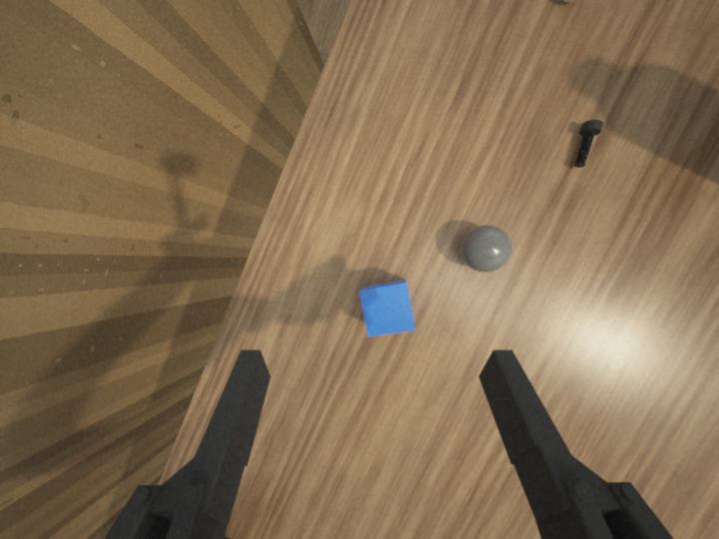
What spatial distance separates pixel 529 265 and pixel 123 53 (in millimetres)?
621

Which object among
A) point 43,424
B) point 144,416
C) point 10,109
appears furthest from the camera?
point 144,416

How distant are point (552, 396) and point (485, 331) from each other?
0.281 ft

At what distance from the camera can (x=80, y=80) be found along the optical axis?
0.37 meters

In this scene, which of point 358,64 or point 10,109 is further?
point 10,109

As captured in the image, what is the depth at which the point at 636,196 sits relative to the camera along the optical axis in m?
0.24

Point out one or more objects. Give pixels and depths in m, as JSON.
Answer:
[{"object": "ball", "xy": [486, 249], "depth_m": 0.226}, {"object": "bolt", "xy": [587, 140], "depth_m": 0.237}, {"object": "block", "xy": [387, 308], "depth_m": 0.242}]

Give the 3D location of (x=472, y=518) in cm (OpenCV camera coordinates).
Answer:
(11.6, 25.5, 27.6)

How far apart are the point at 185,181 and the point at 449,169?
0.57 meters

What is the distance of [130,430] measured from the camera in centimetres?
76.5

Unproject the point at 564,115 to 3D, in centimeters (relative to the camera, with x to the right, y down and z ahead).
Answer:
(19.0, -14.3, 24.9)

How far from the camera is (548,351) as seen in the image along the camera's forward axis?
0.846 ft

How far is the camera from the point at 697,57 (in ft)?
0.75

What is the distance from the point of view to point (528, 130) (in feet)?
0.84

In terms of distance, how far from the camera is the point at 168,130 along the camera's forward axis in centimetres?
50.7

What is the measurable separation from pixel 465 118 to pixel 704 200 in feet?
0.70

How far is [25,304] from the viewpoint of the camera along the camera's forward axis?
1.382 feet

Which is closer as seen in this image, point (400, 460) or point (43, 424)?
point (400, 460)
